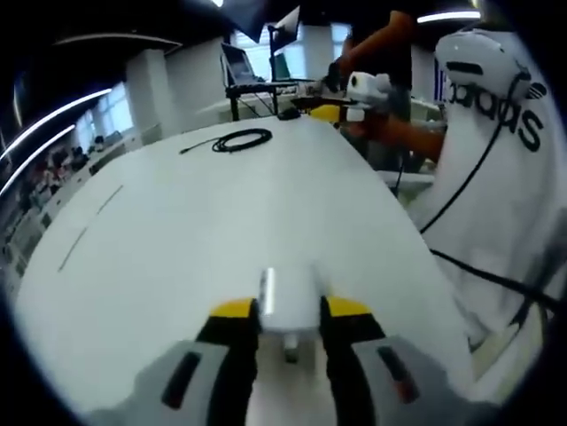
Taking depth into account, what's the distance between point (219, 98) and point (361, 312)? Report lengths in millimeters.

~5087 millimeters

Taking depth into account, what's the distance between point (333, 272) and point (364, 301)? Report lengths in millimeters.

~36 millimeters

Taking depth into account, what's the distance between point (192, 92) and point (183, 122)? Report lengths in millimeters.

~886 millimeters

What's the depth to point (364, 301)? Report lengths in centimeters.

~11.9 centimeters

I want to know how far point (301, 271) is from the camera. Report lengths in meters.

~0.115 meters

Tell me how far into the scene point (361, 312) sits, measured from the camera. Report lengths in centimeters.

~8.3 centimeters

